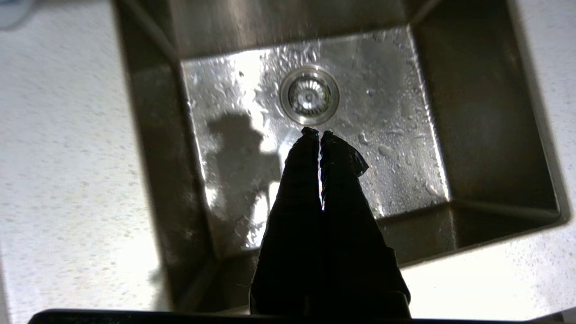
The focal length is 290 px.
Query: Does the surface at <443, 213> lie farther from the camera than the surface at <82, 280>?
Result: Yep
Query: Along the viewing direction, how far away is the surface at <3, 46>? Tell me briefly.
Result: Roughly 0.325 m.
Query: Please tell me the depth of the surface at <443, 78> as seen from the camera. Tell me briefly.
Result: Looks like 0.541 m.
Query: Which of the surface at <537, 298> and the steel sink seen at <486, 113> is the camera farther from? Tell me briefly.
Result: My answer is the steel sink seen at <486, 113>.
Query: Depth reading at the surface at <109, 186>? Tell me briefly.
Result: Depth: 0.326 m.
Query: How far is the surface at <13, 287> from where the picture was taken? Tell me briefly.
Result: Around 0.307 m.
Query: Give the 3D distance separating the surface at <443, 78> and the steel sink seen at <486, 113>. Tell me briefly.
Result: Around 0.111 m.
